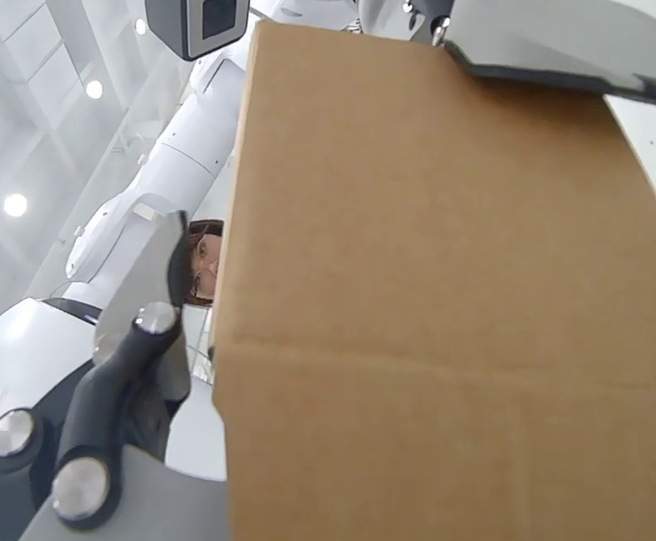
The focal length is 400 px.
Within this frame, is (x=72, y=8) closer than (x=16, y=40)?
No

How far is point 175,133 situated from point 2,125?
426.3cm

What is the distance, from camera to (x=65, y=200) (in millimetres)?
4064

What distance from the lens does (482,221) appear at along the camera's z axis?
0.071 m

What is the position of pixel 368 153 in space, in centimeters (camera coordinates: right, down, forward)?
(0.7, -2.1, 7.2)

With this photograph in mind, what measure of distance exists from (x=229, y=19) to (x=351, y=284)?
0.133 meters

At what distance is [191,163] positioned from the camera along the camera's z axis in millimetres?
440

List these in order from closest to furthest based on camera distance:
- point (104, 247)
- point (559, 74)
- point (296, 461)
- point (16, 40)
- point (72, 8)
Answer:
point (296, 461) < point (559, 74) < point (104, 247) < point (16, 40) < point (72, 8)

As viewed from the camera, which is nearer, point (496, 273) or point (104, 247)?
point (496, 273)

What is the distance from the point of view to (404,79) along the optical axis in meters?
0.082

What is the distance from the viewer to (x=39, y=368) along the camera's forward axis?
304mm

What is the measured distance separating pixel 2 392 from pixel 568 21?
0.395 meters

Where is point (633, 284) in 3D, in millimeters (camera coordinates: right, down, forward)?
(49, 2, 72)

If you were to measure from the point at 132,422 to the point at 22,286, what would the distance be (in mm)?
5085

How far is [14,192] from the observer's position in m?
3.486

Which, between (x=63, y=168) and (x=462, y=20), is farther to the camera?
(x=63, y=168)

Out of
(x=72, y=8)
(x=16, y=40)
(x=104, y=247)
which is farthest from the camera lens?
(x=72, y=8)

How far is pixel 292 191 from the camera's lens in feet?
0.219

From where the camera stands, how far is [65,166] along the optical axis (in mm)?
3935

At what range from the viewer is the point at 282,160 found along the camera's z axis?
0.069m

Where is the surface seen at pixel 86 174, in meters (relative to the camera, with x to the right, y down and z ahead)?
(-2.847, -1.115, 4.202)
